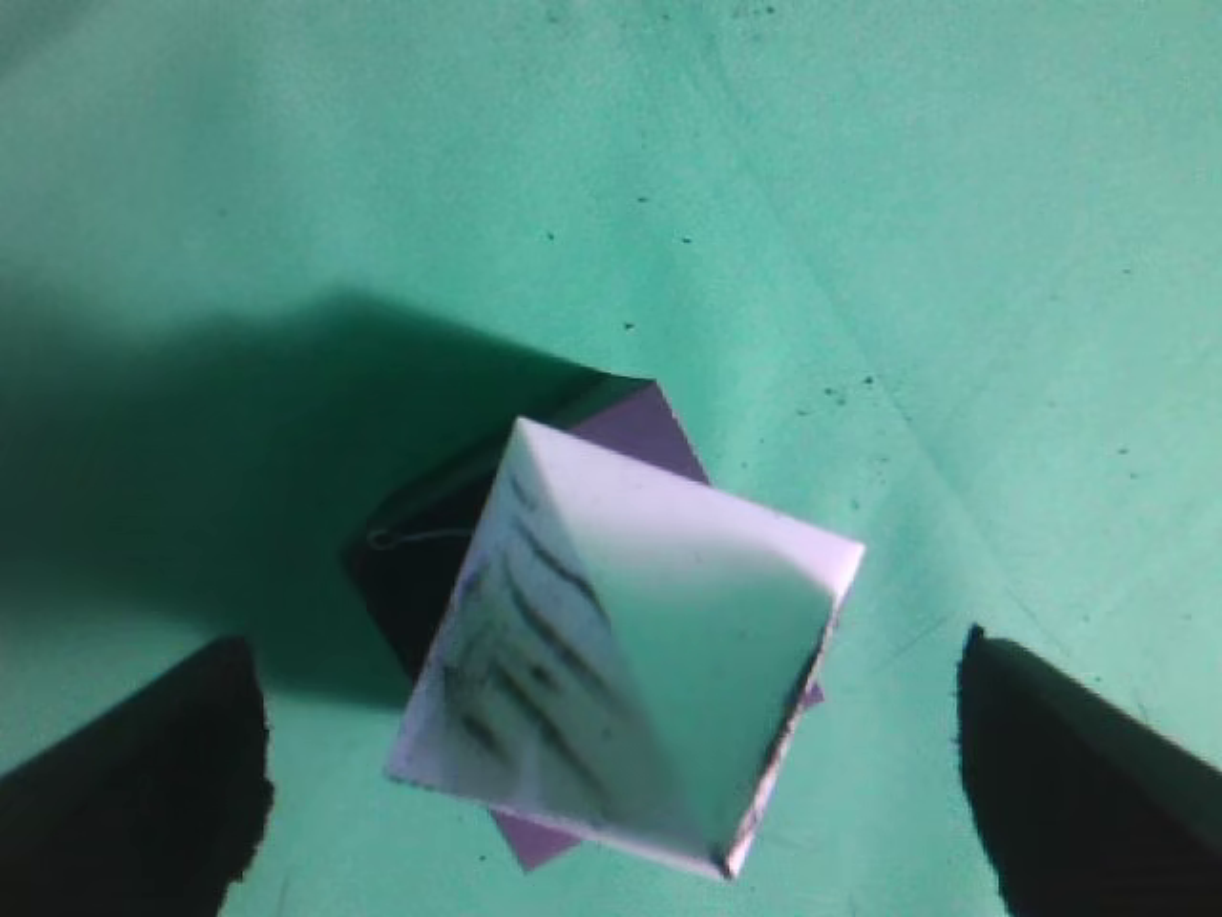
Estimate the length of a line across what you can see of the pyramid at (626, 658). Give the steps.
Physical size ≈ 4.9 cm
Endpoints: (561, 832), (693, 481)
Size in the image = sqrt((693 - 561)^2 + (832 - 481)^2) = 375 px
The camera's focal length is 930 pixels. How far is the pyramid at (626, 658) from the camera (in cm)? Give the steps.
Distance = focal length * physical size / size in the image = 930 * 4.9 / 375 = 12.2 cm
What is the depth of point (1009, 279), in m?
0.234
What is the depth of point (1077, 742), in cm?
9.2
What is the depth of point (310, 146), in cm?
21.6
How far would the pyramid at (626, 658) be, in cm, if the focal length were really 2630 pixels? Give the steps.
Distance = focal length * physical size / size in the image = 2630 * 4.9 / 375 = 34.4 cm
